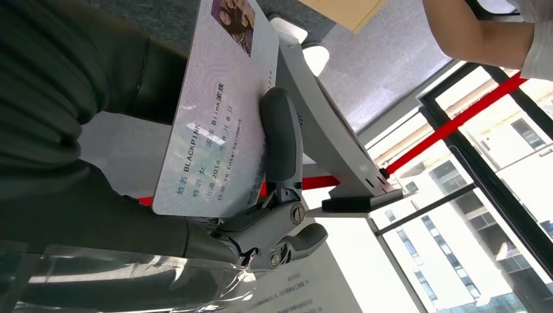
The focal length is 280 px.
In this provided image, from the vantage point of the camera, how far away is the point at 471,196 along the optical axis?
302.8 cm

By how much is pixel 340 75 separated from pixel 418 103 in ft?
4.66

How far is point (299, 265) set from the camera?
10.465 ft

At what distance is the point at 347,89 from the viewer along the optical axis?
2354mm

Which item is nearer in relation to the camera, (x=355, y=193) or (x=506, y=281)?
(x=355, y=193)

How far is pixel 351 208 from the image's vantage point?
1035 mm

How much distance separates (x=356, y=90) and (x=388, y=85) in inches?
16.40

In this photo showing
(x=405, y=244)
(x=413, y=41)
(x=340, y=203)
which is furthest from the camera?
(x=405, y=244)

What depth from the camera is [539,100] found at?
2.64 metres

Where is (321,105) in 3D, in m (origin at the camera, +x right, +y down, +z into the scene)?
(0.220, -0.259, 1.350)

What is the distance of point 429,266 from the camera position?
332.4cm

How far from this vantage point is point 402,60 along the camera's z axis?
234.8cm

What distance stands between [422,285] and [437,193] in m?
1.14

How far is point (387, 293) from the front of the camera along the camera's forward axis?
3.08 metres

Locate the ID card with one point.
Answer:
[215, 111]

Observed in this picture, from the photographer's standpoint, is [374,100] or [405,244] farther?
[405,244]

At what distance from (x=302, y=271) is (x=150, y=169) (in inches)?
79.22

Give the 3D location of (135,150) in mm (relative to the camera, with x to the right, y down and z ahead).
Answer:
(-922, -63, 1831)
